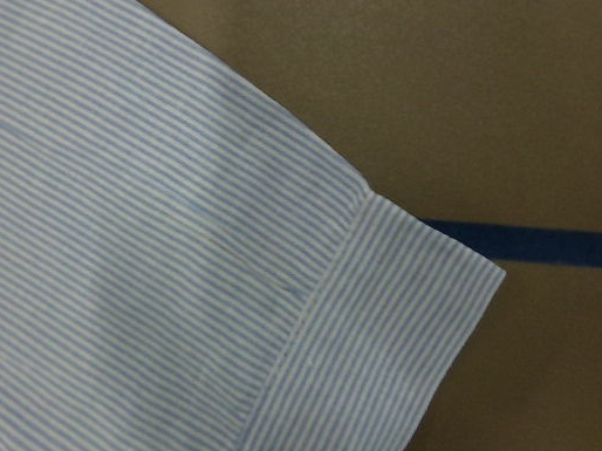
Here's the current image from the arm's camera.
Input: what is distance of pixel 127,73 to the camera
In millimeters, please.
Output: Approximately 158mm.
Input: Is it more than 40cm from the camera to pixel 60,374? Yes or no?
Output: No.
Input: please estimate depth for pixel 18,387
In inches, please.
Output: Approximately 6.2in.
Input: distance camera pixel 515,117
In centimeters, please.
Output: Approximately 15.5cm.
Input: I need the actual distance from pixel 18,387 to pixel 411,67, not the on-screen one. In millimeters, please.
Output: Approximately 147mm.
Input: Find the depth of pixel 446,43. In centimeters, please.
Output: Approximately 15.6cm.
